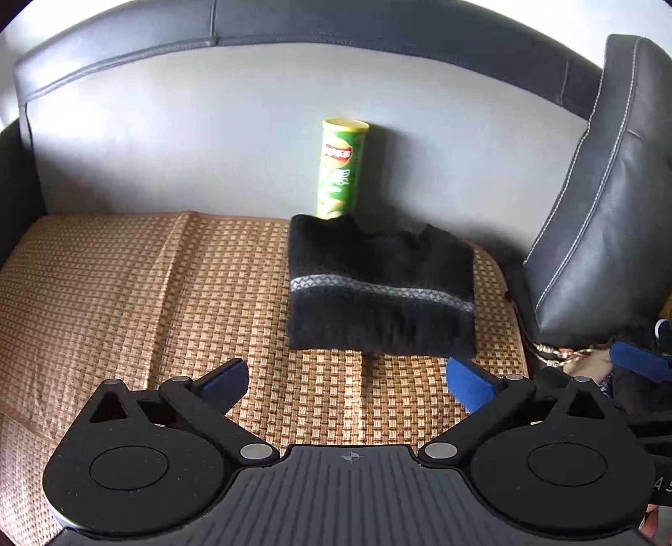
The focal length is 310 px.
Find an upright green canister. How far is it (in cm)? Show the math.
Pixel: (340, 167)
Opposite edges: (319, 167), (359, 170)
Apparent size = sqrt((359 - 319)^2 + (170 - 167)^2) = 40 px
True size ≈ 6.5 cm
Distance from the camera = focal length * true size / apparent size = 310 * 6.5 / 40 = 50.4 cm
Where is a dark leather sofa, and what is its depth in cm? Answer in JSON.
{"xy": [378, 25], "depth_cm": 32.6}
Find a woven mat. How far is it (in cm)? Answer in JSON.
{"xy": [125, 286], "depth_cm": 44.2}
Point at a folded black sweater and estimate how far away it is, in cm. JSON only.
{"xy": [378, 289], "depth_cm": 44.9}
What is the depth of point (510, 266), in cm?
59.6
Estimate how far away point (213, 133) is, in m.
0.469
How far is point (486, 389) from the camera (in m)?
0.096
